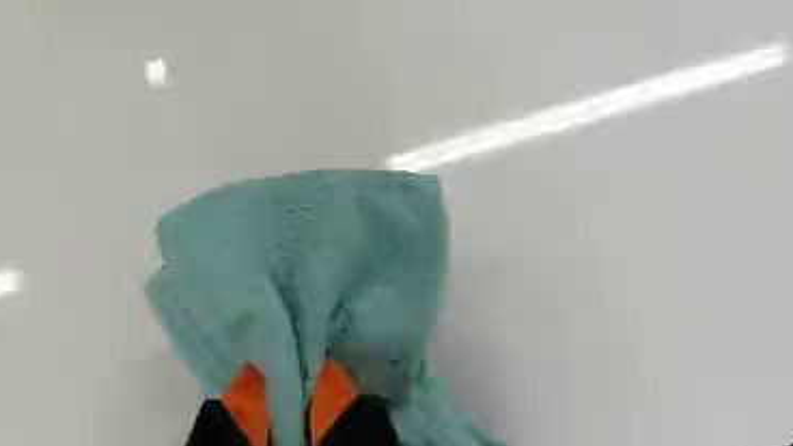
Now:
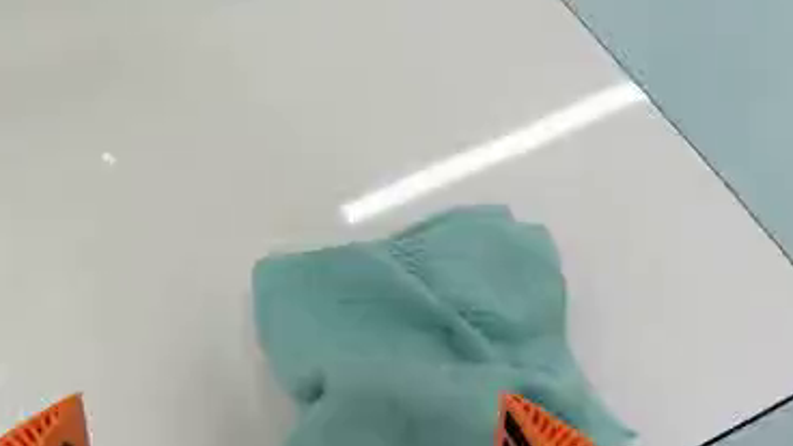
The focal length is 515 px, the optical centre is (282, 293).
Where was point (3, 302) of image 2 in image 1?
[105, 152]
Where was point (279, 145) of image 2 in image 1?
[436, 9]
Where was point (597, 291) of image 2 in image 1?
out of view
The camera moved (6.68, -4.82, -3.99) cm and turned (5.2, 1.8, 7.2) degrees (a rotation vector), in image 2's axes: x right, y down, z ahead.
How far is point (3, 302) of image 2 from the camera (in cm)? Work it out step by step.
Match in image 1: (105, 152)
Lens distortion: small
Without the rotation = (105, 152) rotated by (-5.2, -1.8, -7.2) degrees = (77, 224)
Parallax in y = 224 - 302 = -78 px
Pixels from centre = 224 - 293 = -69 px
Depth = (focal length · move down - pixels from centre · move ahead) / parallax = (515 · (-4.82) - (-69) · (-3.99)) / (-78) = (-2482.3 - 275.31) / (-78) = -2757.61 / (-78) = 35.4 cm
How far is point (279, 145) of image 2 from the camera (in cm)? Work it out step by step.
Match in image 1: (436, 9)
Lens distortion: small
Without the rotation = (436, 9) rotated by (-5.2, -1.8, -7.2) degrees = (380, 54)
Parallax in x = 380 - 279 = 101 px
Pixels from centre = 380 - 282 = 98 px
Depth = (focal length · move right - pixels from centre · move ahead) / parallax = (515 · 6.68 - 98 · (-3.99)) / 101 = (3440.2 - (-391.02)) / 101 = 3831.22 / 101 = 37.9 cm
